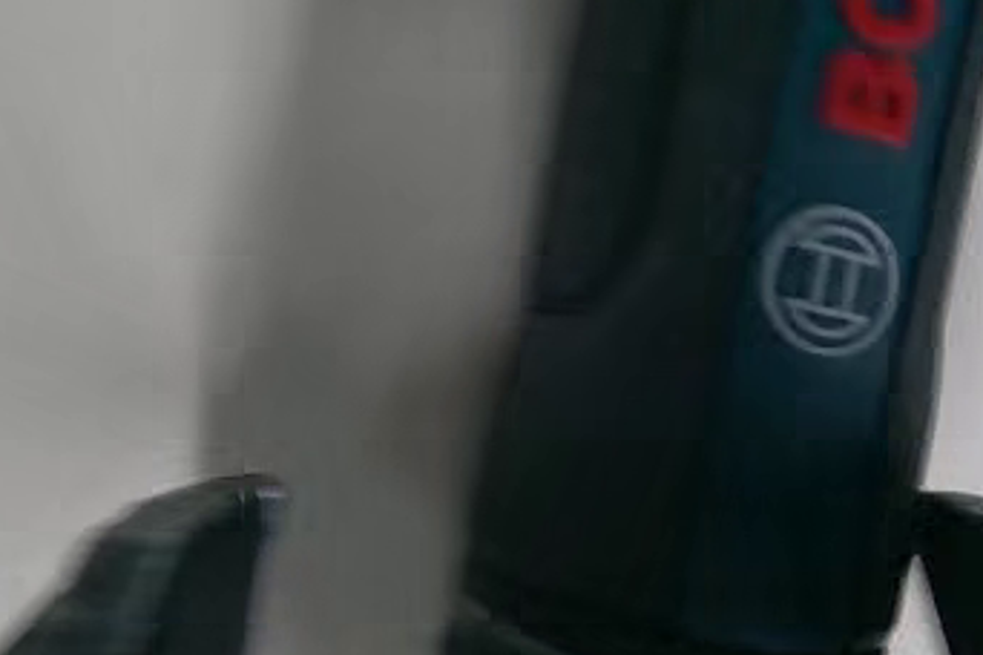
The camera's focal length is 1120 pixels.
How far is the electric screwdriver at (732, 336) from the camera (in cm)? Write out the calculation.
Actual size ~ 3.5 cm
Edge pixels: (531, 298), (934, 375)
Apparent size = sqrt((934 - 531)**2 + (375 - 298)**2) = 410 px
Distance from the camera = focal length * actual size / apparent size = 1120 * 3.5 / 410 = 9.6 cm
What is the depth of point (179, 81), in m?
0.100
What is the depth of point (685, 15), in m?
0.091
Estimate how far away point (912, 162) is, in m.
0.089
